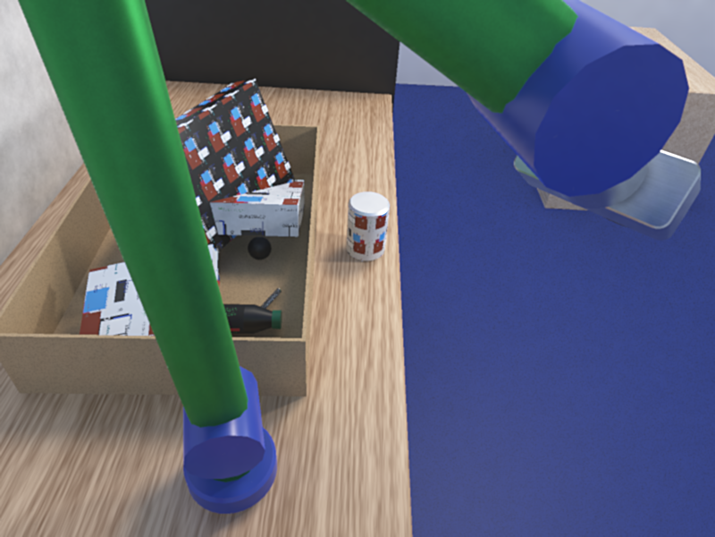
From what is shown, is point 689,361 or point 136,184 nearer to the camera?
point 136,184

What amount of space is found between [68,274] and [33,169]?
0.30m

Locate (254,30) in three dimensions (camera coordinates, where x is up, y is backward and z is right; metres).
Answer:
(0.648, -1.458, -0.282)

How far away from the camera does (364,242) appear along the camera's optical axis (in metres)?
0.96

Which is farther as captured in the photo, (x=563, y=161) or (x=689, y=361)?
(x=689, y=361)

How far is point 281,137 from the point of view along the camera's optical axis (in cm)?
114.7

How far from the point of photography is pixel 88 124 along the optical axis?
1.065 feet

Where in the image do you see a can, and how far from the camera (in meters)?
[366, 225], 0.938 meters

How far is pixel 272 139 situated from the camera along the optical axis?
1.01 m

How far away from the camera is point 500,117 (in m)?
0.30

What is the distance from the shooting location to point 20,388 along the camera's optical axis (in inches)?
29.12

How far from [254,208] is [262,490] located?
1.499ft

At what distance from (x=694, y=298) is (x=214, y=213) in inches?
76.39

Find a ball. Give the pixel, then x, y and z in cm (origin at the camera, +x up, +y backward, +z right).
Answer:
(259,248), at (3.6, -95.1, -17.4)

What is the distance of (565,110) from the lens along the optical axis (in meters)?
0.26

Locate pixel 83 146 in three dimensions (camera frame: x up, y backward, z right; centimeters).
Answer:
(7.8, -34.0, -17.4)

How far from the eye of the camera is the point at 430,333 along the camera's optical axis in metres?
1.85

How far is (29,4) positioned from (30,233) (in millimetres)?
854

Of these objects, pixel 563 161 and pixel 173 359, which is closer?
pixel 563 161
